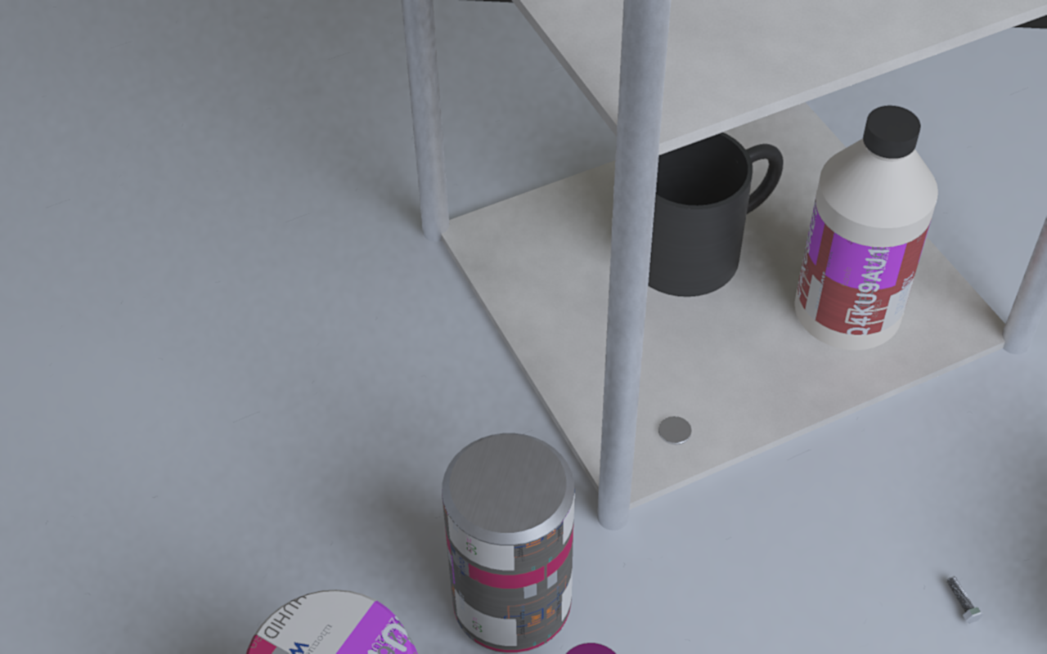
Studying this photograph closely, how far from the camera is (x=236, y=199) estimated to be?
1.033 m

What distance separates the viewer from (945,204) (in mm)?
1022

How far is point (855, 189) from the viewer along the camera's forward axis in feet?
2.781

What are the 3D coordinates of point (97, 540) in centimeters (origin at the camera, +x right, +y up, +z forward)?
(-24.6, -12.4, 86.1)

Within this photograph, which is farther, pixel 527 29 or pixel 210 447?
pixel 527 29

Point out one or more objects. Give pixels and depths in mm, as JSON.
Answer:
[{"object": "coin", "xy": [675, 430], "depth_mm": 895}, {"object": "can", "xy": [510, 540], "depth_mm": 720}]

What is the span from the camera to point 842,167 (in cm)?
85.7

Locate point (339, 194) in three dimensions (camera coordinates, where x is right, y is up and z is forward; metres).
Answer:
(-0.128, 0.092, 1.035)

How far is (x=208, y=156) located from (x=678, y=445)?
0.408 m

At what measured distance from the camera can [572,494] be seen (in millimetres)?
737

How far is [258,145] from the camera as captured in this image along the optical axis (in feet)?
3.498

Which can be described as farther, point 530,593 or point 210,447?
point 210,447

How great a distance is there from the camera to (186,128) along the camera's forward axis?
42.45 inches

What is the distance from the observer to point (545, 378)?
0.923 meters

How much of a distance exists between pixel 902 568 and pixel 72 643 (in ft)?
1.525

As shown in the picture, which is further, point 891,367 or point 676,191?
point 676,191

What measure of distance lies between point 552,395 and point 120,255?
0.314 metres

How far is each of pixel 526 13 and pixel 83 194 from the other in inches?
18.04
